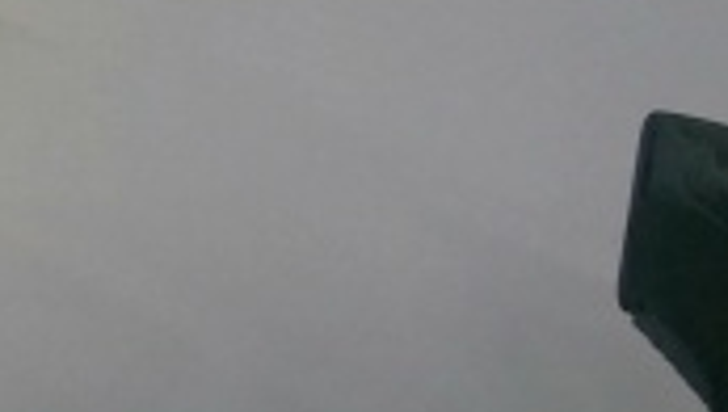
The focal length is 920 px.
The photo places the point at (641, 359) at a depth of 0.156 m.
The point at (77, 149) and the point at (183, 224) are 0.030 m apart.
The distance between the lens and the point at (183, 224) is 0.168 m.
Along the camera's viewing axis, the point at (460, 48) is 0.199 m out.
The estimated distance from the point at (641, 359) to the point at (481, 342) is 0.024 m.
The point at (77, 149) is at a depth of 0.179 m.
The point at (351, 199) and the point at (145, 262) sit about 0.040 m from each other.
